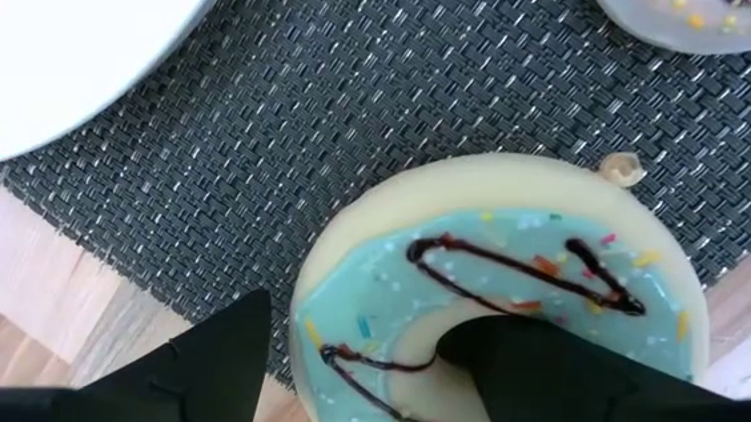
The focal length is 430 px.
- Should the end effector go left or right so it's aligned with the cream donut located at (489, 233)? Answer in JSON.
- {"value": "right"}
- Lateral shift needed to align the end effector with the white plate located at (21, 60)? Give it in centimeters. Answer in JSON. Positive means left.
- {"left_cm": 7.1}
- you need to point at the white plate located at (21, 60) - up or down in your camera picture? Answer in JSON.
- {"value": "up"}
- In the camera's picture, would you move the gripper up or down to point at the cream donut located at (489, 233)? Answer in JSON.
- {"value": "up"}
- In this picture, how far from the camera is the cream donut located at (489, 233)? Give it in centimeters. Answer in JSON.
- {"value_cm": 7.5}
